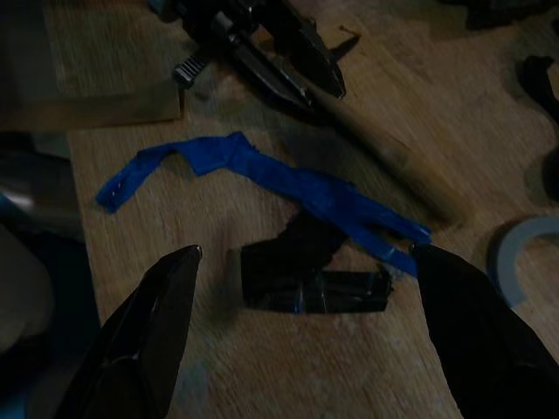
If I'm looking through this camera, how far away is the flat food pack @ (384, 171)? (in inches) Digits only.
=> Not in frame
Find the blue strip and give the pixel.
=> (288, 178)
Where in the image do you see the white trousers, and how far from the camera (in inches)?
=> White trousers not found
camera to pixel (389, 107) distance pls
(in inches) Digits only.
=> 9.2
